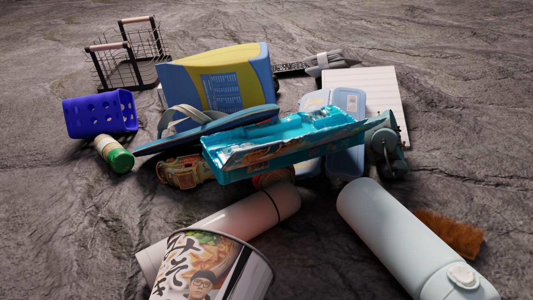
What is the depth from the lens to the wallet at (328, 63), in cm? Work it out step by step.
Edges: (310, 75), (359, 60)
Physical span across the line of sight ≈ 11.2 cm
Span in the image = √((359 - 310)² + (75 - 60)²) = 51 px
Focal length ≈ 380 px
Depth = focal length · physical span / span in the image = 380 · 11.2 / 51 = 83.5 cm
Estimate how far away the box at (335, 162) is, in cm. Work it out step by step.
Edges: (341, 87), (342, 180)
Physical span across the line of sight ≈ 15.9 cm
Span in the image = √((342 - 341)² + (180 - 87)²) = 93 px
Depth = focal length · physical span / span in the image = 380 · 15.9 / 93 = 65.0 cm
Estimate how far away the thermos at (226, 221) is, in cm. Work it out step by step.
Edges: (142, 271), (299, 192)
Physical span across the line of sight ≈ 23.0 cm
Span in the image = √((299 - 142)² + (271 - 192)²) = 176 px
Depth = focal length · physical span / span in the image = 380 · 23.0 / 176 = 49.7 cm
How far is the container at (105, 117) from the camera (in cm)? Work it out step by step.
Edges: (65, 121), (135, 108)
Physical span across the line of sight ≈ 14.5 cm
Span in the image = √((135 - 65)² + (121 - 108)²) = 71 px
Depth = focal length · physical span / span in the image = 380 · 14.5 / 71 = 77.6 cm
